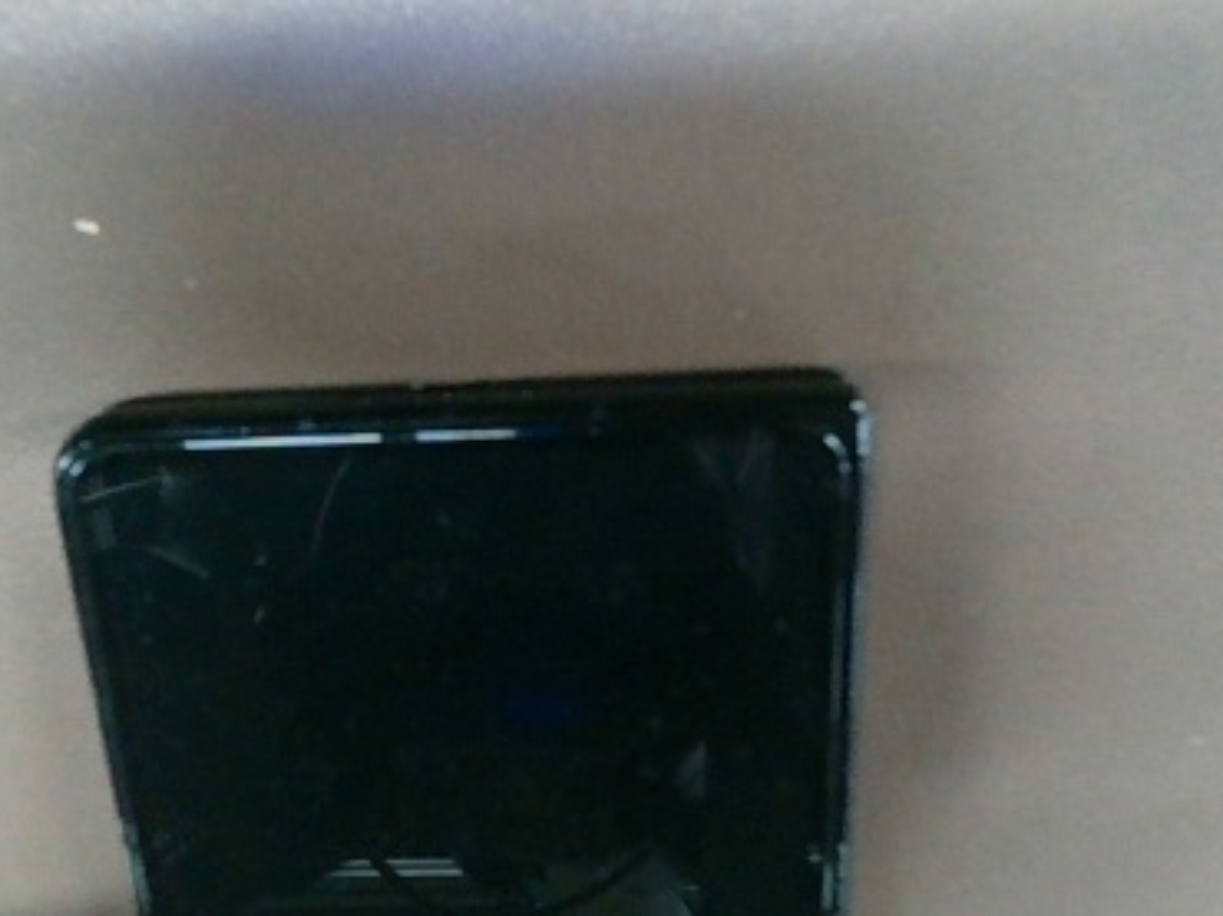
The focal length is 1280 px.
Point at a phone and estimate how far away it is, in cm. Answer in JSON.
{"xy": [471, 672], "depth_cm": 11.6}
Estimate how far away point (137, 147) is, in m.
0.110
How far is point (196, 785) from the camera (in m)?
0.121
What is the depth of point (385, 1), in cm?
10.6
